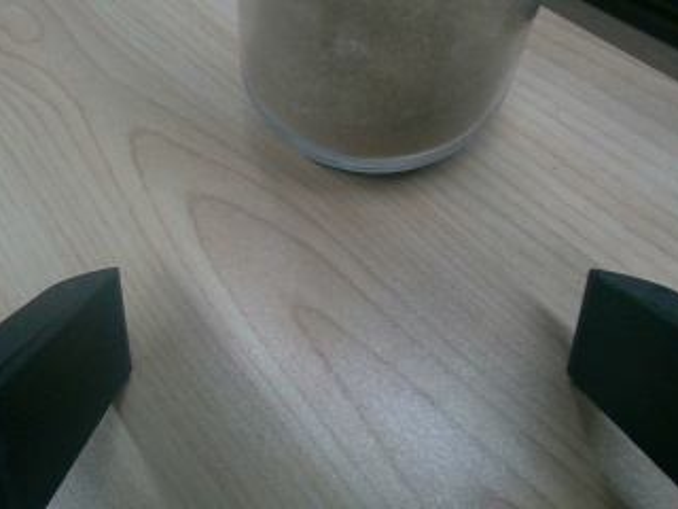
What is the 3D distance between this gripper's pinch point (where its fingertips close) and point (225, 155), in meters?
0.047

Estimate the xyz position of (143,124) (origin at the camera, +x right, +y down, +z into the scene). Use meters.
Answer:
(-0.054, -0.036, 0.123)

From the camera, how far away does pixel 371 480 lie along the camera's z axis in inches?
3.39

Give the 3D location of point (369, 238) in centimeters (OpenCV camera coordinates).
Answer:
(0.7, -0.4, 11.0)

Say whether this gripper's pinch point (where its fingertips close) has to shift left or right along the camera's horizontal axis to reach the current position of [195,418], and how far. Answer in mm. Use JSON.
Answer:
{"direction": "left", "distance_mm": 29}

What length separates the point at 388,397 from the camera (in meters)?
0.093

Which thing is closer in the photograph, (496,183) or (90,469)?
(90,469)

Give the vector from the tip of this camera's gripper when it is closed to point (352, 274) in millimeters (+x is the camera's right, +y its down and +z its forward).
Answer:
(2, -4, -7)

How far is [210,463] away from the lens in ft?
0.281

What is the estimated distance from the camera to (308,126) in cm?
10.3

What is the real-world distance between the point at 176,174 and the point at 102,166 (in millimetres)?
20

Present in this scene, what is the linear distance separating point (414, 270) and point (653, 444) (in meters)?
0.052

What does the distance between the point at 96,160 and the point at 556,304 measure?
11.8cm

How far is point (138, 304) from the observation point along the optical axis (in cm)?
10.0

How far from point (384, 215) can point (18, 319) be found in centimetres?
7.9

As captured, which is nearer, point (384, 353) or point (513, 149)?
point (384, 353)

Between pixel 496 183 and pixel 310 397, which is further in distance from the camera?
pixel 496 183

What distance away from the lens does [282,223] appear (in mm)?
111

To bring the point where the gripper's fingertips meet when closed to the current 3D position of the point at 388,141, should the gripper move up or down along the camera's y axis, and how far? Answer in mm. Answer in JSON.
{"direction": "up", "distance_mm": 33}

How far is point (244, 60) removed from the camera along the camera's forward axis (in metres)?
0.108

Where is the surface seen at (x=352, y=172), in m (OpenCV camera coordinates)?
(0.003, -0.021, 0.118)

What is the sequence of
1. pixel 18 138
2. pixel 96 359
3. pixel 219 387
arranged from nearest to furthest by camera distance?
pixel 96 359 → pixel 219 387 → pixel 18 138

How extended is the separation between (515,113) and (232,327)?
9.6 centimetres

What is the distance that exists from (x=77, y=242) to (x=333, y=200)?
6.3 cm

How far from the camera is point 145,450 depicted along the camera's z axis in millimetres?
86

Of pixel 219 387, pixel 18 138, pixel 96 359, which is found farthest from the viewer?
pixel 18 138

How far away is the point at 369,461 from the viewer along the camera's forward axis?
88 mm
